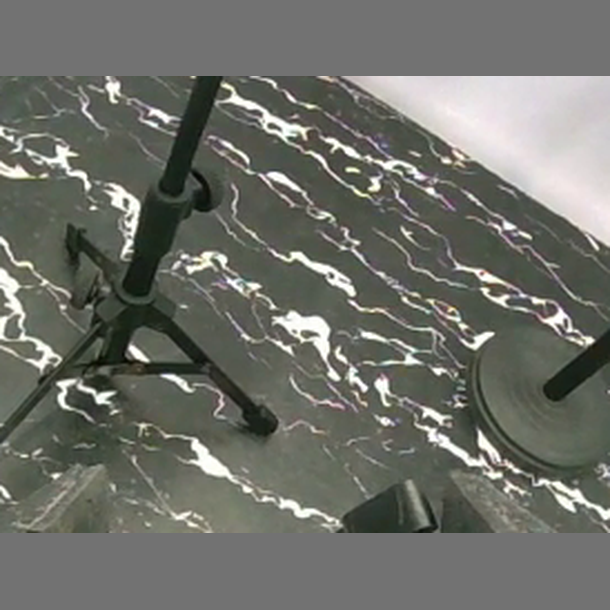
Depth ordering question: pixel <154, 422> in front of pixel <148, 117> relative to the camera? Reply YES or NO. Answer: YES
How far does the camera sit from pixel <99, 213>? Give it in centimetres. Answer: The estimated depth of pixel <99, 213> from the camera is 57.3 cm.
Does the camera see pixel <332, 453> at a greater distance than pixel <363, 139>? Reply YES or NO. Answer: NO
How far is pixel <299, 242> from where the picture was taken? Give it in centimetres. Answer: Pixel <299, 242> has a depth from the camera of 62.4 cm.
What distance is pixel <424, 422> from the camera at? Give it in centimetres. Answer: From the lens, pixel <424, 422> is about 57.1 cm away.
